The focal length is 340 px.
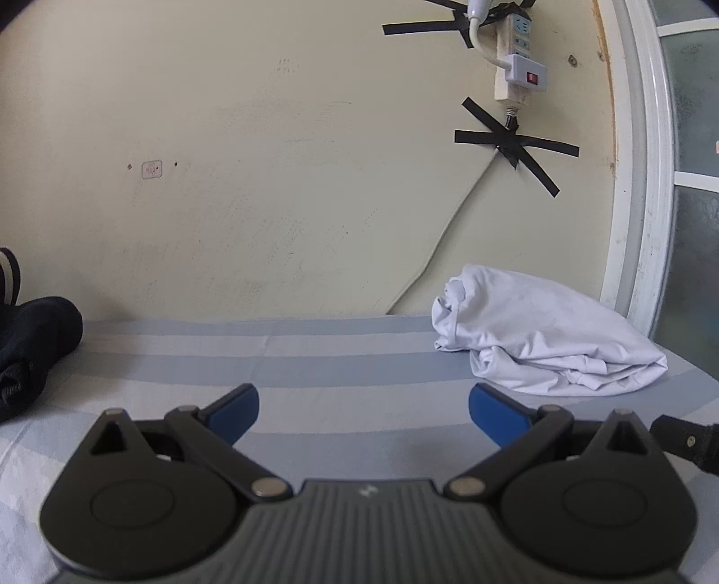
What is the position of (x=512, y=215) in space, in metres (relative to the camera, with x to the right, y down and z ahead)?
(0.209, -0.135, 0.433)

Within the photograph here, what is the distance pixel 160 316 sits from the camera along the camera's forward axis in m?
0.43

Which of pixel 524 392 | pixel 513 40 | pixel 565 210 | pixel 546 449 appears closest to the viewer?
pixel 546 449

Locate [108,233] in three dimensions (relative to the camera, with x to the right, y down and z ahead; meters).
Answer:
(-0.380, -0.114, 0.377)

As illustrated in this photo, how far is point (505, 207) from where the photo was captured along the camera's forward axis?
16.85 inches

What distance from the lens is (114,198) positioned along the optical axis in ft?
1.19

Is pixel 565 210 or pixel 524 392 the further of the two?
pixel 565 210

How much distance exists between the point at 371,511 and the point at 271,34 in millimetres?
496

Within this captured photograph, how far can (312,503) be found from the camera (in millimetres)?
54

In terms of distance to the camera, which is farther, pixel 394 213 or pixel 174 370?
pixel 394 213

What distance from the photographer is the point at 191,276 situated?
0.41 metres

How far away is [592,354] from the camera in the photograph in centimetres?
25.3

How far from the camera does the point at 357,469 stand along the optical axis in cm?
18.0

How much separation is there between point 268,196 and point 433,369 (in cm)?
28.8

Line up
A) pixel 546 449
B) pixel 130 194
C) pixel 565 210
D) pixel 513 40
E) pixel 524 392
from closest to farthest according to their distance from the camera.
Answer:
pixel 546 449 < pixel 524 392 < pixel 513 40 < pixel 130 194 < pixel 565 210

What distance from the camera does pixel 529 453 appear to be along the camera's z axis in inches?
2.69

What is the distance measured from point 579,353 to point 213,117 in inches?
19.44

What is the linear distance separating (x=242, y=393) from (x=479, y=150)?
0.42m

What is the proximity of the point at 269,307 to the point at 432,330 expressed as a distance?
8.54 inches

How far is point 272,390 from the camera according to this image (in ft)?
0.85

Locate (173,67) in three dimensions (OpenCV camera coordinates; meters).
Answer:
(-0.266, -0.336, 0.312)

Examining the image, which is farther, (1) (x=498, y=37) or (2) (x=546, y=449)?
(1) (x=498, y=37)

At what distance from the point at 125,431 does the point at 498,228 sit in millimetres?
470
